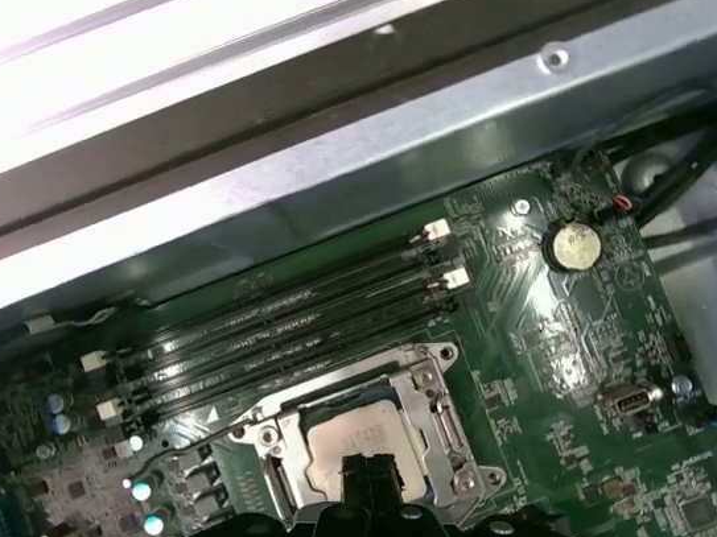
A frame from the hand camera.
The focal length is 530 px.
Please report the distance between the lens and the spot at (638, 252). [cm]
About 22.8 cm.
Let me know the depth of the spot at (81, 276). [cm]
About 7.4 cm.
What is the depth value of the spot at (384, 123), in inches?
About 2.9 in.
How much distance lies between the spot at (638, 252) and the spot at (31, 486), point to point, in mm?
About 279 mm.
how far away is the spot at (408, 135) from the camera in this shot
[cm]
About 7.5 cm.
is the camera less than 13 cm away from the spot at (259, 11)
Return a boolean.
False
